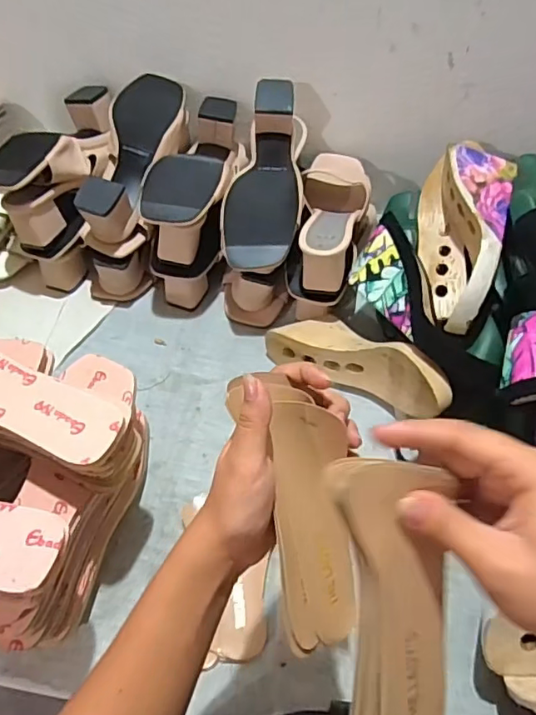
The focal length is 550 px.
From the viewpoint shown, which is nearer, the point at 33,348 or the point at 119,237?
the point at 33,348

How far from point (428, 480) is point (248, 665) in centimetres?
34.5

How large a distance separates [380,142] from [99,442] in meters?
0.567

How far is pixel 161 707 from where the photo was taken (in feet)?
0.996

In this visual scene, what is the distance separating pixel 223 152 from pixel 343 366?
0.343 m

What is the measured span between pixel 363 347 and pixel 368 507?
15.44 inches

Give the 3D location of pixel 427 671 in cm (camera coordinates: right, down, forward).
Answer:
(7.8, 15.4, 27.0)

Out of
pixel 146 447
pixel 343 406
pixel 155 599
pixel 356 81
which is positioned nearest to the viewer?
pixel 155 599

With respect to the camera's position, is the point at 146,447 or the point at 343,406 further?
the point at 146,447

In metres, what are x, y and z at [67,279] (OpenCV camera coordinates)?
(-0.278, -0.108, 0.762)

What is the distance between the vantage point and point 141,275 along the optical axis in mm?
749

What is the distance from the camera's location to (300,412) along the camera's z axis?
0.327 metres

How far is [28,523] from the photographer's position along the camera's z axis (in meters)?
0.397

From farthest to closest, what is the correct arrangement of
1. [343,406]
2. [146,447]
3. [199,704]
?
[146,447]
[199,704]
[343,406]

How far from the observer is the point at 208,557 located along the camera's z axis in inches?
12.14

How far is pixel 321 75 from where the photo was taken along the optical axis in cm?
69.5

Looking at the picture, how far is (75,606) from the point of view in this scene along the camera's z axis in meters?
0.494

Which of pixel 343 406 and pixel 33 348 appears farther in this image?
pixel 33 348

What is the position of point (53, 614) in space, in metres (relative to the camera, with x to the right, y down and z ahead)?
(-0.182, 0.218, 0.464)

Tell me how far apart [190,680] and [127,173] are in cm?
57.7

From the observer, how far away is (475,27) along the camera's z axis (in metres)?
0.620

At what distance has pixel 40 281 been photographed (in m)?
0.758

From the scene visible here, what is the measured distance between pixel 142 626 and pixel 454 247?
555 mm
